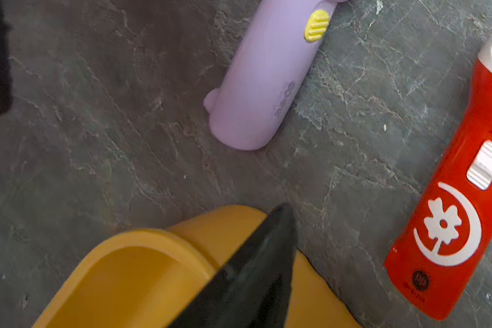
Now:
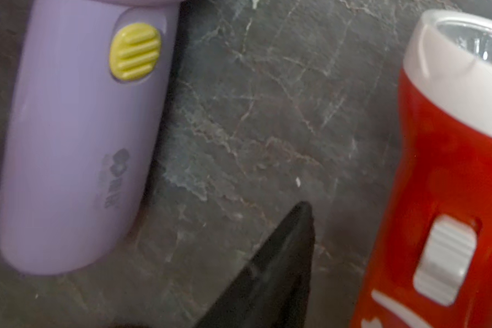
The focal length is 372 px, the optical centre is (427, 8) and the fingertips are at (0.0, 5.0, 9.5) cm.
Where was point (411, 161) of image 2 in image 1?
[475, 109]
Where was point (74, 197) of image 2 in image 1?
[263, 103]
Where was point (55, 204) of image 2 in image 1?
[253, 106]
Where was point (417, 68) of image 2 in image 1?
[489, 59]
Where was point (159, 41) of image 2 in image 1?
[328, 22]
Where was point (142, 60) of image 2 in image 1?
[319, 31]
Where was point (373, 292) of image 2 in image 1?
[439, 183]
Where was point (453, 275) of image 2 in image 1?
[489, 171]
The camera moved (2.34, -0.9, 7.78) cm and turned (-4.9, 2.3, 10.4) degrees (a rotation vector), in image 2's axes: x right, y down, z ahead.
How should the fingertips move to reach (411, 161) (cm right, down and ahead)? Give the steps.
In image 1: (475, 109)
Lens distortion: small
With the camera's turn undone = (475, 109) rotated by (4.9, -2.3, -10.4) degrees = (473, 67)
Parallax in y = 67 - 161 = -94 px
Pixels from centre = 67 - 8 = 59 px
Depth = (focal length × move down - pixels from centre × move ahead) / parallax = (372 × (-0.9) - 59 × 7.78) / (-94) = (-334.8 - 459.02) / (-94) = -793.82 / (-94) = 8.4 cm
Right of the camera ≈ -0.4 cm
Down from the camera ≈ 3.3 cm
From the fingertips = (right, down, depth) - fingertips = (-0.4, 3.3, 8.4) - (0.0, 5.0, 9.5) = (-0.4, -1.7, -1.1) cm
If I closed now, would that point be between the fingertips? no
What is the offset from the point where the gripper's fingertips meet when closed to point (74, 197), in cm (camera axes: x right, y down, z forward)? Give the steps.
In image 1: (263, 103)
Lens distortion: small
With the camera's turn undone = (263, 103) rotated by (4.9, -2.3, -10.4) degrees = (266, 100)
Parallax in x = 266 - 74 = 192 px
Pixels from centre = 266 - 427 = -161 px
Depth = (focal length × move right - pixels from centre × move ahead) / parallax = (372 × 2.34 - (-161) × 7.78) / 192 = (870.48 - (-1252.58)) / 192 = 2123.06 / 192 = 11.1 cm
Right of the camera ≈ -10.6 cm
Down from the camera ≈ 5.3 cm
From the fingertips = (right, down, depth) - fingertips = (-10.6, 5.3, 11.1) - (0.0, 5.0, 9.5) = (-10.6, 0.3, 1.6) cm
If I closed now, would that point be between the fingertips? no
